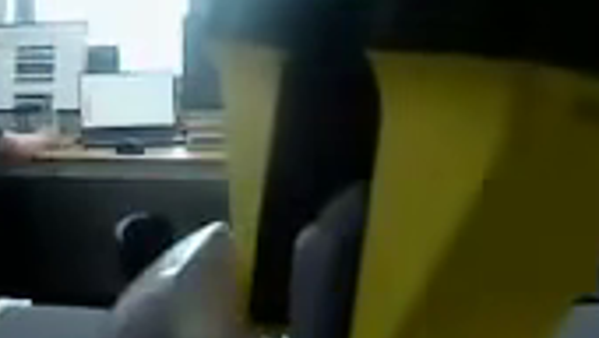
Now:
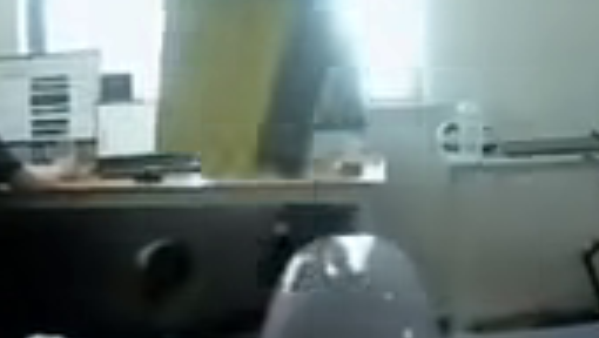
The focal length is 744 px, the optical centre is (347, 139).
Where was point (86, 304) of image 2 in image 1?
[62, 274]
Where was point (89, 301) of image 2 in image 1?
[66, 270]
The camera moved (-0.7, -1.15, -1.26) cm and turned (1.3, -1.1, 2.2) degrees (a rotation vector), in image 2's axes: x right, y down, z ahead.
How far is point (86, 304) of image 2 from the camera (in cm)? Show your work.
Same point in image 1: (62, 274)
Lens distortion: too large to triangulate
Estimated depth ≈ 224.3 cm
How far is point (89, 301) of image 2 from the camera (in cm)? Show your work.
Same point in image 1: (66, 270)
Lens distortion: too large to triangulate
Estimated depth ≈ 224.2 cm
